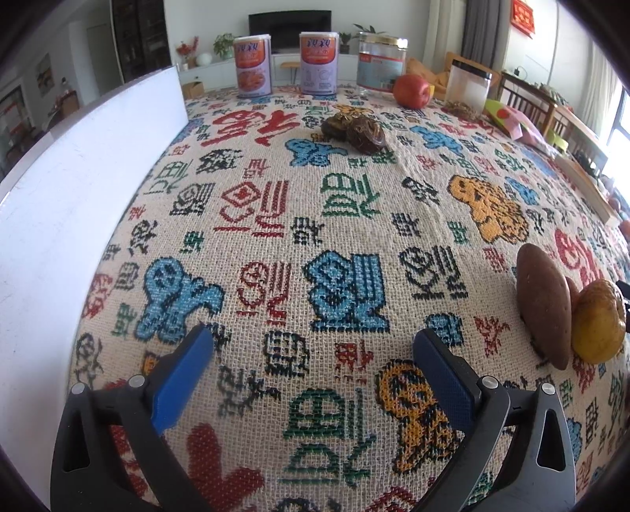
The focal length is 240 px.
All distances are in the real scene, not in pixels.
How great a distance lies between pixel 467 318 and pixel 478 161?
22.6 centimetres

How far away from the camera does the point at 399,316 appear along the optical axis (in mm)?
118

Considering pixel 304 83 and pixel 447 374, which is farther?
pixel 304 83

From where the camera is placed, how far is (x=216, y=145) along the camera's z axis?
0.757 ft

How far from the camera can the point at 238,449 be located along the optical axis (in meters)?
0.08

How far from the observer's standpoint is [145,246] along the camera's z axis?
0.15m

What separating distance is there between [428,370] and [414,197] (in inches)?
5.30

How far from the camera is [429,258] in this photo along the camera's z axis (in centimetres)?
14.0

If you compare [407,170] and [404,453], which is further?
[407,170]

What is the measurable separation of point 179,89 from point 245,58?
0.413 feet

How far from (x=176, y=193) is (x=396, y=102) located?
0.38m

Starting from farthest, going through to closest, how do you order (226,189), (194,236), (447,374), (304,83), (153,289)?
(304,83) > (226,189) > (194,236) > (153,289) > (447,374)

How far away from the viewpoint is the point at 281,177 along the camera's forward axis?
0.623 ft

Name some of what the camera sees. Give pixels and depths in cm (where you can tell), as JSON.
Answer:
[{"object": "yellow pear", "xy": [599, 321]}, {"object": "white foam box wall", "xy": [79, 189]}, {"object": "red apple", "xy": [412, 91], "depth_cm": 29.1}, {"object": "brown oval fruit", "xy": [545, 303]}, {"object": "tin", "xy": [380, 61], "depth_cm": 29.0}]

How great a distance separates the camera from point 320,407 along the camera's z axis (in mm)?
92

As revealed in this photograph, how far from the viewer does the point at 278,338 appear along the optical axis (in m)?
0.11

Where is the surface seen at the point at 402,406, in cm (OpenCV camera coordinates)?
(4.1, 6.6, 9.1)

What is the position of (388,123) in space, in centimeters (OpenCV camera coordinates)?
(9.9, -17.8, 26.9)
